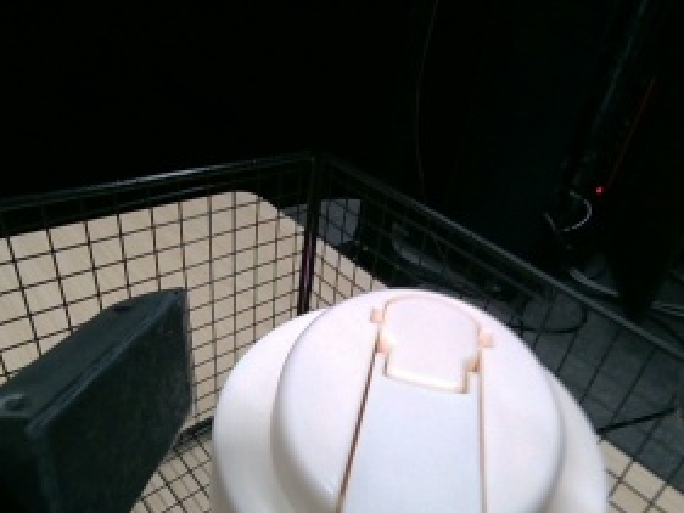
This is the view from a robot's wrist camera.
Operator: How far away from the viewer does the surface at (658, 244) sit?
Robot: It's about 1436 millimetres away.
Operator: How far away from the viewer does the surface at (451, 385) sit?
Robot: It's about 109 millimetres away.
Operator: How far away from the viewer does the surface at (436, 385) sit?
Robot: It's about 109 millimetres away.
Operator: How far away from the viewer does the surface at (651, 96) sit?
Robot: It's about 1521 millimetres away.
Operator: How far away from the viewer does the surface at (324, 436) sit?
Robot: It's about 98 millimetres away.
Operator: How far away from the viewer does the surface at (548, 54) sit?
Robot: It's about 1337 millimetres away.
